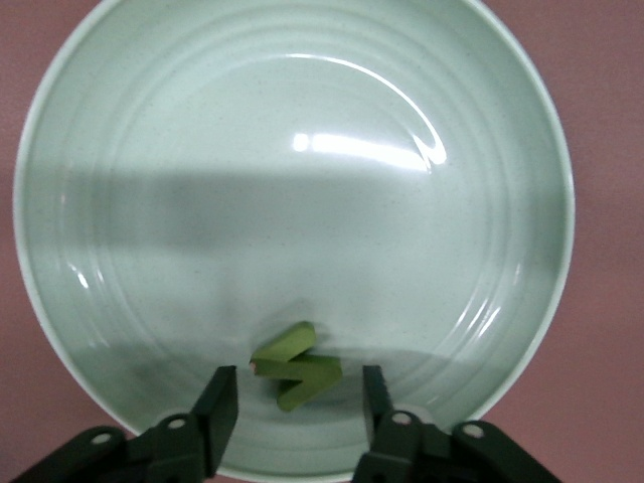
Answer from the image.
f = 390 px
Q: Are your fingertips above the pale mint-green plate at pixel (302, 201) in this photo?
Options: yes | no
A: no
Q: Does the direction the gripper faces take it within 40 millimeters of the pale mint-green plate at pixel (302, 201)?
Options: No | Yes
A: No
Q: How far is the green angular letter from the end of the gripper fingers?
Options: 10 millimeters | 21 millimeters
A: 10 millimeters
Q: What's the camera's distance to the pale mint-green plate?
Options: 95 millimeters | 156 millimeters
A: 156 millimeters
